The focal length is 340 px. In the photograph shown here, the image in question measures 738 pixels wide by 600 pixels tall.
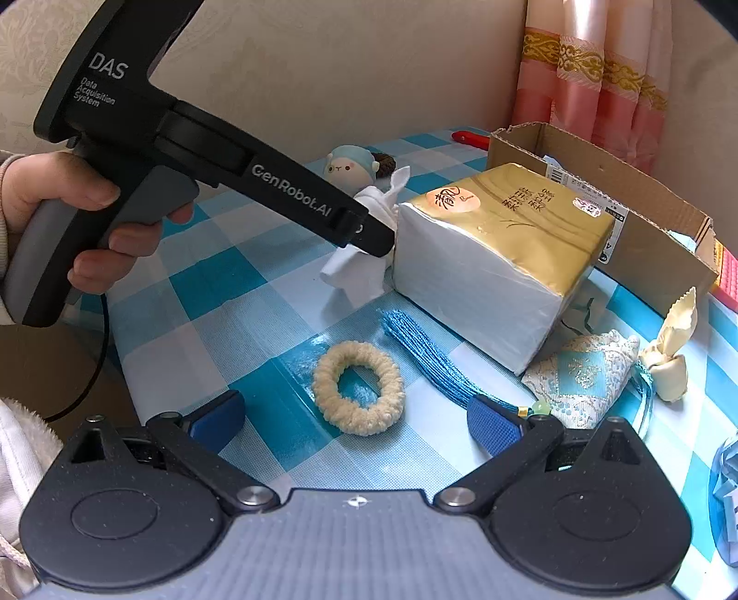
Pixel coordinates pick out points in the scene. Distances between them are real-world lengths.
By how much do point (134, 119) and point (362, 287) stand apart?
0.145 metres

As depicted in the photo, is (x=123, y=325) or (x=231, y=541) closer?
(x=231, y=541)

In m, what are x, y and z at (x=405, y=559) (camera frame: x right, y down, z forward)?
(0.007, 0.035, 0.041)

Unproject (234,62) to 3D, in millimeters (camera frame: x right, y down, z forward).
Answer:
(-115, -237, 238)

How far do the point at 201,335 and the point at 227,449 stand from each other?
0.075 m

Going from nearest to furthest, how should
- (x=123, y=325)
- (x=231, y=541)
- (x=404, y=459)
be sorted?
1. (x=231, y=541)
2. (x=404, y=459)
3. (x=123, y=325)

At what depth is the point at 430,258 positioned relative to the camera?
0.175 meters

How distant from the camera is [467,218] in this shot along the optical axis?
0.525 feet

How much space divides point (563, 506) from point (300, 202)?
4.89 inches

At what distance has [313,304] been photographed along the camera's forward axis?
0.669 ft

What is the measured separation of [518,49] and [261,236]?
62.9 centimetres

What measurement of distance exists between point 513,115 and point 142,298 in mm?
698

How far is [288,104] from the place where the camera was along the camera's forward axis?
306 millimetres

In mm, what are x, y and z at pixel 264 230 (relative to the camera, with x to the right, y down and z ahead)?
(-76, -69, 262)

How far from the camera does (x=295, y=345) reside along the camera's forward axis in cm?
18.2

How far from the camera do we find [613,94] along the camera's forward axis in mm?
383

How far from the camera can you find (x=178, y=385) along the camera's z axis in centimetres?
16.1

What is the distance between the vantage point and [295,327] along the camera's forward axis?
0.629 ft

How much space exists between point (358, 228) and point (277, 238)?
5.19 inches

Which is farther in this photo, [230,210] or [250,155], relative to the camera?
[230,210]

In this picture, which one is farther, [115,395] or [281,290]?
[115,395]

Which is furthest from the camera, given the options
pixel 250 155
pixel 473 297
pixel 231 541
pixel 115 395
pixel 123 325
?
pixel 115 395

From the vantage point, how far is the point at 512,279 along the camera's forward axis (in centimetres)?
14.2
